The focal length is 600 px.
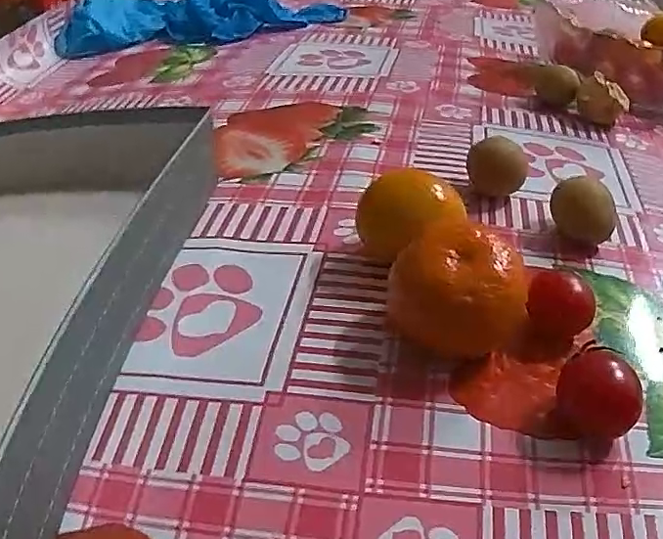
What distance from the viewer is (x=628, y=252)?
216 mm

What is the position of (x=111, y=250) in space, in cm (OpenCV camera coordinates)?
(-6.1, -0.8, 16.2)

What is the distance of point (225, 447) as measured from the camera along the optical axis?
0.498 ft

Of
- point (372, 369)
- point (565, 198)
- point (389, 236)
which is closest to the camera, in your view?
point (372, 369)

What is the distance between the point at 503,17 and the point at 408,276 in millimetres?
429

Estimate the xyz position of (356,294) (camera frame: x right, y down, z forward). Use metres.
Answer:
(0.008, 0.008, 0.197)

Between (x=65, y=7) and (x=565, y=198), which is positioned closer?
(x=565, y=198)

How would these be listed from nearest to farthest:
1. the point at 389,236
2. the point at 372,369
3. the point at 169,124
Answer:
the point at 372,369 < the point at 389,236 < the point at 169,124

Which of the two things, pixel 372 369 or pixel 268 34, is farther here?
pixel 268 34

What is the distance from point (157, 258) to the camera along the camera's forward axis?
19.7cm

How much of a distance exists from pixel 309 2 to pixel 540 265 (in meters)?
0.424

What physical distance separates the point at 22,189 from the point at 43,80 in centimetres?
18.9

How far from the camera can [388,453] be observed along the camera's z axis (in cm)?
14.8

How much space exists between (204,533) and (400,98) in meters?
0.259

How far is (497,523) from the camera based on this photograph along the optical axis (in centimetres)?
13.0

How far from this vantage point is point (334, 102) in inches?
12.78

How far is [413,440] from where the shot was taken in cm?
15.0

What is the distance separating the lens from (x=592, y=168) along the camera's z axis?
10.60 inches

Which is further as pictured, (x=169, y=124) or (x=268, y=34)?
(x=268, y=34)

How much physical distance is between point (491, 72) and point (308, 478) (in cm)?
31.0

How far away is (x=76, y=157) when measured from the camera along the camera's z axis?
0.827ft

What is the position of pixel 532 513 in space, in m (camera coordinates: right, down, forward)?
(0.048, 0.058, 0.131)

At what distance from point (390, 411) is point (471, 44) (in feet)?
1.125
